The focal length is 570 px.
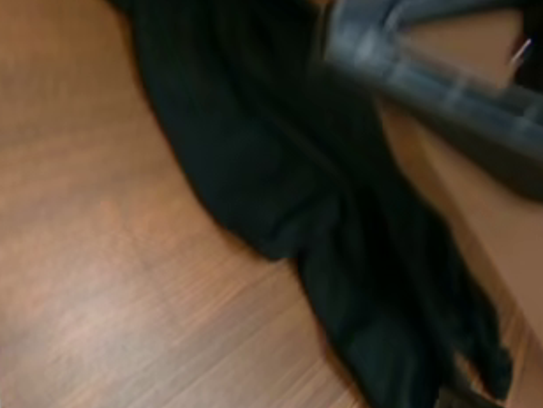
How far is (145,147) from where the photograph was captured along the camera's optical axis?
1.266ft

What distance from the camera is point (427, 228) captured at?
600 millimetres

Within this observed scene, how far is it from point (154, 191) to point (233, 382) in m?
0.13

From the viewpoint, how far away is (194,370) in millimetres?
341

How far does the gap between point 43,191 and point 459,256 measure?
1.423ft

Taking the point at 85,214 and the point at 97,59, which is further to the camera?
the point at 97,59

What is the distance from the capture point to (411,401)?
1.523ft

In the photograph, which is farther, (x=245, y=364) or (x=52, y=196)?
(x=245, y=364)

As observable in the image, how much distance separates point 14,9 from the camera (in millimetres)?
347

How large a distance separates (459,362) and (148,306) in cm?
32.1

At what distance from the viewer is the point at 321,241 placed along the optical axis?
18.76 inches

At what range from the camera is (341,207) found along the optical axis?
0.51 m

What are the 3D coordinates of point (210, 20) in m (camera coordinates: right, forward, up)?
(-0.051, 0.477, 0.153)

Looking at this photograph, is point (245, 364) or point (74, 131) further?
point (245, 364)

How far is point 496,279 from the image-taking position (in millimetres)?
703

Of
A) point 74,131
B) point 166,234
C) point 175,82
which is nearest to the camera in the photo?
point 74,131

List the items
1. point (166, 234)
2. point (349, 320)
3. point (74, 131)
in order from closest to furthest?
1. point (74, 131)
2. point (166, 234)
3. point (349, 320)

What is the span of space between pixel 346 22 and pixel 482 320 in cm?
51.1

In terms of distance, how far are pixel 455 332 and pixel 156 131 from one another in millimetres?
333

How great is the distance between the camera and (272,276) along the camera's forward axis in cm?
43.1

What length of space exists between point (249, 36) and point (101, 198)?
0.23m

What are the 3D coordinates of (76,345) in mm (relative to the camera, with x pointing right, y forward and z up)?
(-102, 289, -75)

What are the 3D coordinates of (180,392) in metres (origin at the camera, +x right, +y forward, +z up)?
(-0.053, 0.327, -0.110)
